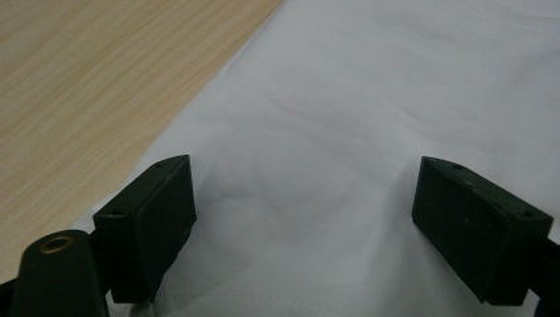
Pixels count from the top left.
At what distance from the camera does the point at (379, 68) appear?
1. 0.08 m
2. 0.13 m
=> 2
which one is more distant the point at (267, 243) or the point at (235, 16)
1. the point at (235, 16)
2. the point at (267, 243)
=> 1
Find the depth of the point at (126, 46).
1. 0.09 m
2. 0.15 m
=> 2
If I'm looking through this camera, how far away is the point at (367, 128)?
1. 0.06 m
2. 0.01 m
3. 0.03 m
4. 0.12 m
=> 4
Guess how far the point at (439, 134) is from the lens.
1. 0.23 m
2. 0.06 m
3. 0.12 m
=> 3
